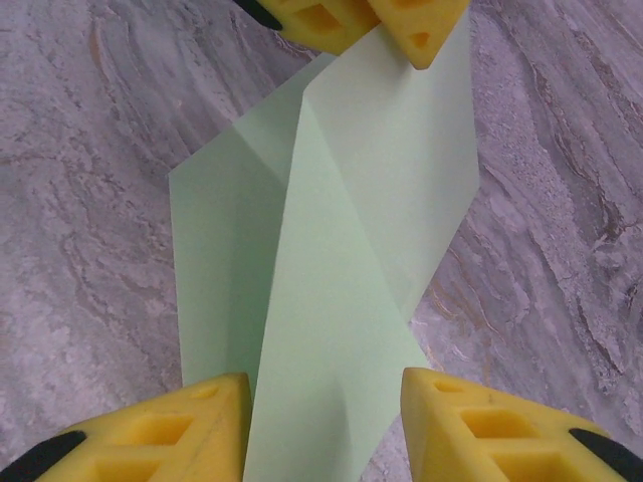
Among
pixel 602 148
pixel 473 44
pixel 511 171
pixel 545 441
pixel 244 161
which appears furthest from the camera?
pixel 602 148

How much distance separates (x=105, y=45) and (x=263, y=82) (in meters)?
0.058

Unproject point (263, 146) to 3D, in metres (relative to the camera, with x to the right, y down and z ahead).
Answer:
(-0.023, -0.036, 0.150)

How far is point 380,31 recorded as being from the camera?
97mm

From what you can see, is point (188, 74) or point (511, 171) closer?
point (188, 74)

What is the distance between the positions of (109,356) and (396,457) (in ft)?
0.307

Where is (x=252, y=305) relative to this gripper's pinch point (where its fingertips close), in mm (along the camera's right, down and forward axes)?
(-23, -15, 31)

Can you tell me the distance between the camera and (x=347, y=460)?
0.383ft

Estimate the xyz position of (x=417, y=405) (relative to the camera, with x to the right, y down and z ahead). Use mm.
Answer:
(19, 34, 80)

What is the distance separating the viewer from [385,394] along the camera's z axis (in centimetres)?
13.0

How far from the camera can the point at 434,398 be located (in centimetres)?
7.5

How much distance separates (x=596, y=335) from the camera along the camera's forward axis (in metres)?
0.189

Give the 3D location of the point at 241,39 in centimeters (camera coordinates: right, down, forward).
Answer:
(-3.4, -8.5, 16.4)

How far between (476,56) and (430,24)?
176mm

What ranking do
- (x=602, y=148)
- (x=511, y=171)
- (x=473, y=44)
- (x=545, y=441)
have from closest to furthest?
(x=545, y=441)
(x=511, y=171)
(x=473, y=44)
(x=602, y=148)

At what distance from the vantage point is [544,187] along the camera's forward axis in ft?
0.707

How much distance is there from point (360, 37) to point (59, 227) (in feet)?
0.321

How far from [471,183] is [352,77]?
0.109 meters

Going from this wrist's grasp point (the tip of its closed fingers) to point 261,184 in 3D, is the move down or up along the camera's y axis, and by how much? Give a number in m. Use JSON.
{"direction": "up", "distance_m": 0.056}

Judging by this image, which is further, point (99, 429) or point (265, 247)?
point (265, 247)

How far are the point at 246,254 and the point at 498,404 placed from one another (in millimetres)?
86

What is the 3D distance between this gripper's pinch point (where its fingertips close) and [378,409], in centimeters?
4.2

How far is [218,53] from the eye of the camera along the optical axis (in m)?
0.157

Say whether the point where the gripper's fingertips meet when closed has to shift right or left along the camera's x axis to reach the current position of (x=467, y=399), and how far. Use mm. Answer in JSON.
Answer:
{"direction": "right", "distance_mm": 26}

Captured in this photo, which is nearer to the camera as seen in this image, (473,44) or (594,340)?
(594,340)

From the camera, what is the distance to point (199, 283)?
4.78 inches

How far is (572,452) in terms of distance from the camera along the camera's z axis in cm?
5.7
